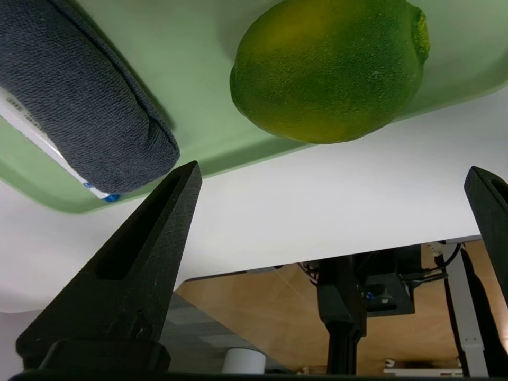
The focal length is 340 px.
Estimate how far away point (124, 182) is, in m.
0.20
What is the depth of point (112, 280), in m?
0.07
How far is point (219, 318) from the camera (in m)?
2.56
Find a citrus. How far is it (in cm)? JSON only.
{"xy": [326, 69], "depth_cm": 12.3}
